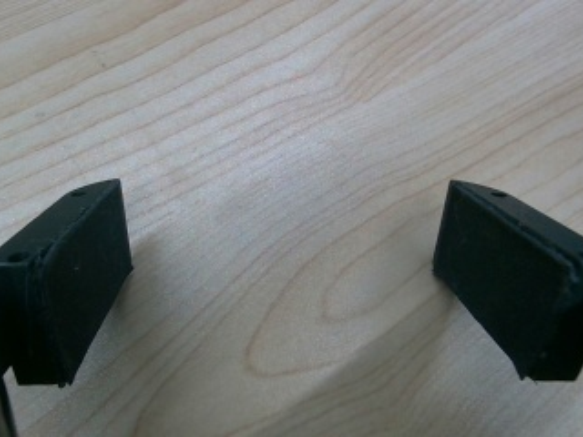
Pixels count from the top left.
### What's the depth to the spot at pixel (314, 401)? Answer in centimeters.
8.8

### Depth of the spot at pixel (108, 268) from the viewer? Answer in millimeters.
77

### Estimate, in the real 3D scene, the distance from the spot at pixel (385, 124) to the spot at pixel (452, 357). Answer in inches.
2.6

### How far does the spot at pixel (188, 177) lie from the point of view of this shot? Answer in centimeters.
10.8

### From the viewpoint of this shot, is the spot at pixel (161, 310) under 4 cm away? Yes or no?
No.

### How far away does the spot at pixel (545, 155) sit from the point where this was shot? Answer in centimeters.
12.2

